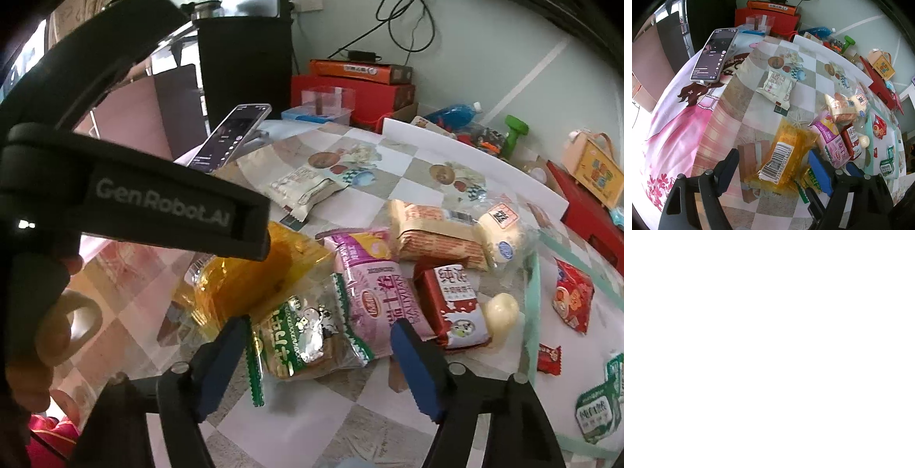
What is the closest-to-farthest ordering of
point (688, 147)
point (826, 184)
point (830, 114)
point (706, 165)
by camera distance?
point (826, 184) → point (706, 165) → point (688, 147) → point (830, 114)

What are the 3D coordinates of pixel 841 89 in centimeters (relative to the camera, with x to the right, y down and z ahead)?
(19.7, -9.2, 26.0)

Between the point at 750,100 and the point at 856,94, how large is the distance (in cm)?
26.3

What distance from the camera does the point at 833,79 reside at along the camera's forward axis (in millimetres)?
267

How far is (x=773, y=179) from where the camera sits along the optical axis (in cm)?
11.1

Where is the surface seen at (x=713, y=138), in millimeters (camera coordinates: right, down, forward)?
(-77, 22, 124)

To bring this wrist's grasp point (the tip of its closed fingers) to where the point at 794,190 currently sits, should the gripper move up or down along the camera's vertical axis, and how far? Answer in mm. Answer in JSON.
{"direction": "down", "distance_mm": 58}

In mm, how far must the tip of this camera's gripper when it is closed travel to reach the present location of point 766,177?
34

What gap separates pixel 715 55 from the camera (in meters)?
0.182

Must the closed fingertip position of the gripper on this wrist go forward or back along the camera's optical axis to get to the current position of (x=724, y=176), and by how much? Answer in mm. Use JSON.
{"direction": "back", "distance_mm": 58}

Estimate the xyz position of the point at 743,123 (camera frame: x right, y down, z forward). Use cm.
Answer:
(-4.6, 0.4, 16.5)

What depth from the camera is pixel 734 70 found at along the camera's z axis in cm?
20.9

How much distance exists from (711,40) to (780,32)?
337mm

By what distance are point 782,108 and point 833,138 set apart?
10.4cm

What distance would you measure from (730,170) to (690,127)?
0.126 meters

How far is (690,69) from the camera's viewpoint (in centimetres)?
19.1

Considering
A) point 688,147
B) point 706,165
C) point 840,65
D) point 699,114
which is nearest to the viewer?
point 706,165

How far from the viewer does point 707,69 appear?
18.0cm

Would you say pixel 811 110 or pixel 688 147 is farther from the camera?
pixel 811 110

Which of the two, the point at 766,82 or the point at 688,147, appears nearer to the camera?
the point at 688,147

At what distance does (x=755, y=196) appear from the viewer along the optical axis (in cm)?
13.2

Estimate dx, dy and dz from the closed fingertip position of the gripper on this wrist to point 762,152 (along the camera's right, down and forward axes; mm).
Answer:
(-16, 12, 30)

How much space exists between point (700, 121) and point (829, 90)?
29.6 cm

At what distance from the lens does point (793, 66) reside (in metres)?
0.249

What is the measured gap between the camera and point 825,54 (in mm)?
319

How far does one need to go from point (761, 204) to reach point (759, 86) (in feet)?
0.680

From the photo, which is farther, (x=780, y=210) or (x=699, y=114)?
(x=699, y=114)
